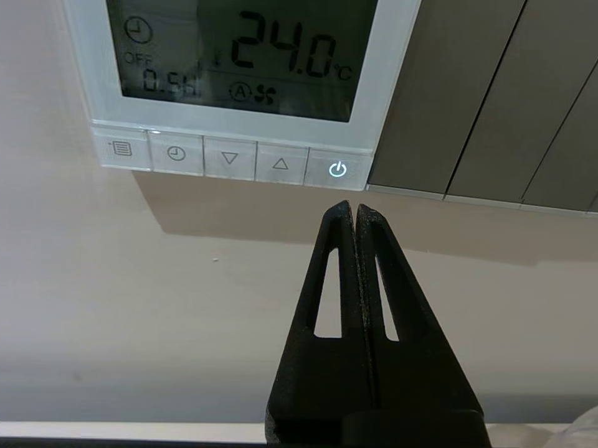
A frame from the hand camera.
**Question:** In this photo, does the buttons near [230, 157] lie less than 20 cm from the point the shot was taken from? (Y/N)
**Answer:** Y.

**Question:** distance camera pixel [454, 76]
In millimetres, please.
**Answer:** 116 mm.

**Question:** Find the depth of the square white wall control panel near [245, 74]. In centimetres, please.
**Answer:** 11.2 cm or so.

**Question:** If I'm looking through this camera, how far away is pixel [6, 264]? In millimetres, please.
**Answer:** I'd say 185 mm.

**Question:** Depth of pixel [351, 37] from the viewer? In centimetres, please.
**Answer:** I'd say 10.6 cm.

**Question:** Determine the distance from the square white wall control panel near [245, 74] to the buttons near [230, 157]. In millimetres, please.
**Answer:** The distance is about 27 mm.

